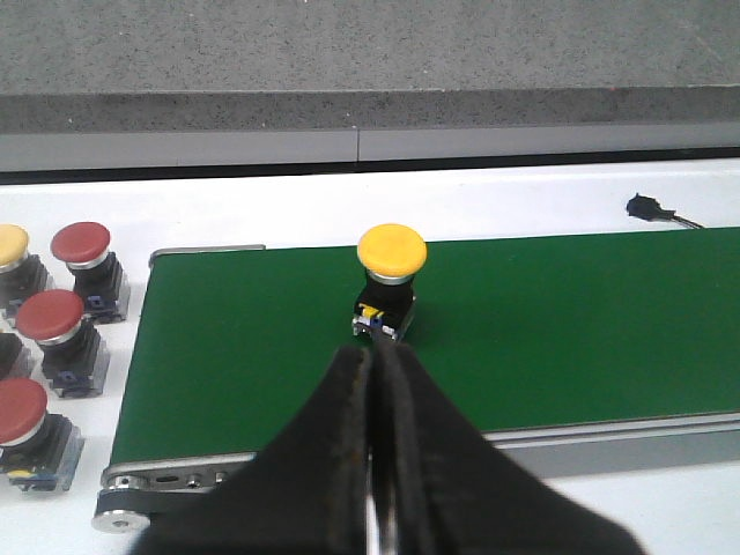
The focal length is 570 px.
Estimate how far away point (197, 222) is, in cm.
51.9
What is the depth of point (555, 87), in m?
0.53
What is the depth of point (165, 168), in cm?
56.1
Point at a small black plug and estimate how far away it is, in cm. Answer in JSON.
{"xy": [641, 207], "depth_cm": 55.0}
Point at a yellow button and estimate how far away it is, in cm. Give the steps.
Pixel: (391, 249)
Opposite edges: (357, 250), (426, 250)
Size in pixels = 426 - 357 = 69 px
Real size ~ 3.8 cm
Distance from the camera = focal length * real size / size in pixels = 570 * 3.8 / 69 = 31.4 cm
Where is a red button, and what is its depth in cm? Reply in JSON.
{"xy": [81, 242], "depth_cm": 39.4}
